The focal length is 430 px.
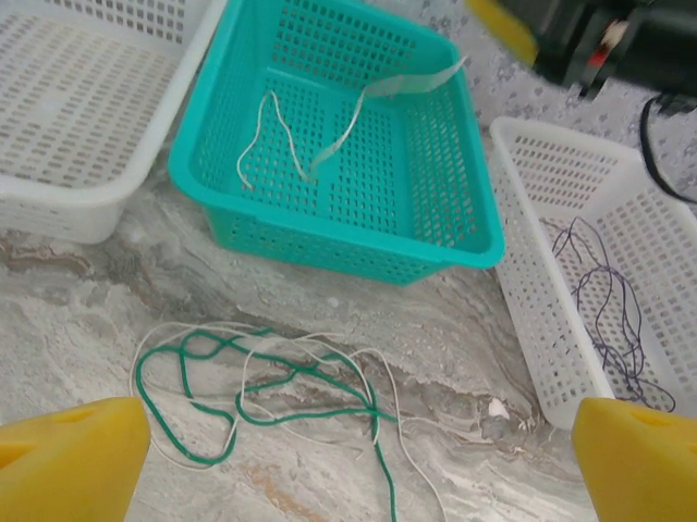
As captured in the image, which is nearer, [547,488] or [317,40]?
[547,488]

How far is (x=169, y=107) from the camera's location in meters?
0.305

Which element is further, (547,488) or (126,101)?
(126,101)

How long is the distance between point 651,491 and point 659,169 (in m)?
0.803

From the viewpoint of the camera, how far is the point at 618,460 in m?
0.079

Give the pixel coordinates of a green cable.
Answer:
(273, 381)

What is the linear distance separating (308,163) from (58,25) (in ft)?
1.012

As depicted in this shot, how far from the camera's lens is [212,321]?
1.120 feet

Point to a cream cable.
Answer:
(400,434)

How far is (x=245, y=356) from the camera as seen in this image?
1.099 ft

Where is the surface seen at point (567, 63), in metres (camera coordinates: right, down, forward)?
(0.117, -0.109, 0.232)

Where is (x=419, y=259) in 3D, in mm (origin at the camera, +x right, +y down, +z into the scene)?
(49, -2, 316)

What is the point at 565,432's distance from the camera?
1.311 ft

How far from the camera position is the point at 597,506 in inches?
3.43

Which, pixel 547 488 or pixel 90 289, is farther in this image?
pixel 547 488

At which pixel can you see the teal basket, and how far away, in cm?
(457, 256), 32.5 cm

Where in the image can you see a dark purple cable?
(607, 302)

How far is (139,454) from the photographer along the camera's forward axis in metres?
0.092

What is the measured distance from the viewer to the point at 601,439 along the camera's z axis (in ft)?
0.276

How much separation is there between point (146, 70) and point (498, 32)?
379 mm

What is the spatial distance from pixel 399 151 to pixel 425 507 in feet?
1.274
